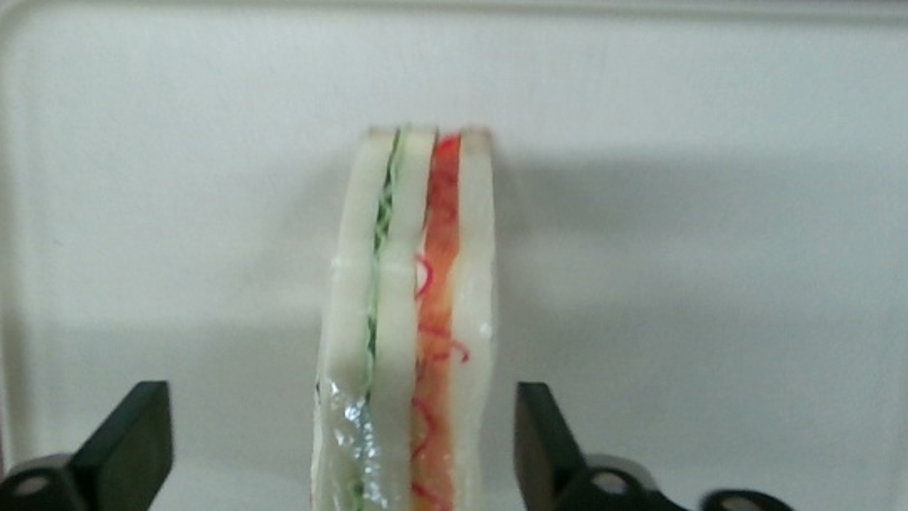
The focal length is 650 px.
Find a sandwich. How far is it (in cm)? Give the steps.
Location: (407, 357)
Edge pixels: (319, 351), (493, 359)
Size in pixels = √((493 - 319)² + (359 - 351)²) = 174 px
Physical size ≈ 4.9 cm
Depth = focal length × physical size / size in pixels = 650 × 4.9 / 174 = 18.3 cm
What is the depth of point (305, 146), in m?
0.248
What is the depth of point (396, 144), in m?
0.238
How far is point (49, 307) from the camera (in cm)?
26.4
